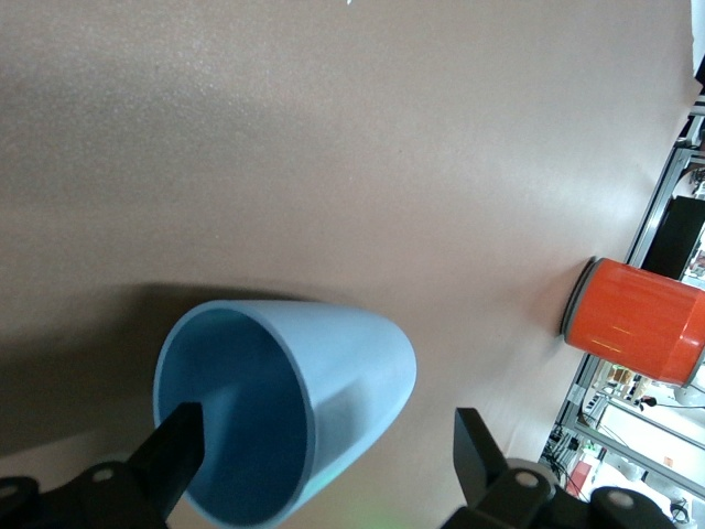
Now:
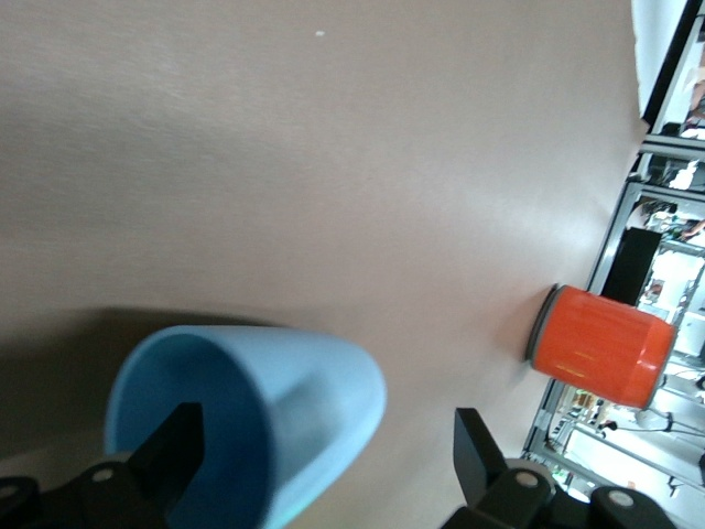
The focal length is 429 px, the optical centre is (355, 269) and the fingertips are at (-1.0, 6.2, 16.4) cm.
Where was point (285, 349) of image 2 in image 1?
[319, 324]
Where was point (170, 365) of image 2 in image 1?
[210, 337]
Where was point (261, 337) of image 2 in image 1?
[295, 312]
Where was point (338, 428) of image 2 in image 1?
[369, 404]
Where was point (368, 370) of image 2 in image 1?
[399, 344]
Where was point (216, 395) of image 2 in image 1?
[251, 368]
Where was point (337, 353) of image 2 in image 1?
[369, 327]
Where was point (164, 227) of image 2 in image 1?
[200, 204]
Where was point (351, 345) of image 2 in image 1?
[383, 319]
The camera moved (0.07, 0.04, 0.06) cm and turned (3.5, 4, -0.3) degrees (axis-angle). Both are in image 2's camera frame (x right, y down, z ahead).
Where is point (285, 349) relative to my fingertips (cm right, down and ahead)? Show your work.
In image 1: (319, 324)
Lens distortion: small
Without the rotation = (319, 324) rotated by (-3.5, -4, 0.3) degrees = (288, 351)
Shift in x = 288 - 285 = 3 px, too small to triangulate
Depth ≈ 15.3 cm
Right of the camera = (x - centre x) · depth / focal length = (285 - 355) · 15.3 / 429 = -2.5 cm
Down from the camera = (y - centre y) · depth / focal length = (349 - 269) · 15.3 / 429 = 2.9 cm
Offset = (right, down, depth) - fingertips = (-2.5, 2.9, 15.3) - (-1.0, 6.2, 16.4) = (-1.5, -3.3, -1.1) cm
Between the fingers? no
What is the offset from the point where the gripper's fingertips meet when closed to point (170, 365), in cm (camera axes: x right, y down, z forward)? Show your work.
In image 1: (210, 337)
Lens distortion: small
Without the rotation = (210, 337) rotated by (-3.5, -4, 0.3) degrees = (173, 366)
Shift in x = 173 - 170 = 3 px, too small to triangulate
Depth ≈ 16.1 cm
Right of the camera = (x - centre x) · depth / focal length = (170 - 355) · 16.1 / 429 = -6.9 cm
Down from the camera = (y - centre y) · depth / focal length = (365 - 269) · 16.1 / 429 = 3.6 cm
Offset = (right, down, depth) - fingertips = (-6.9, 3.6, 16.1) - (-1.0, 6.2, 16.4) = (-5.9, -2.6, -0.3) cm
Between the fingers? no
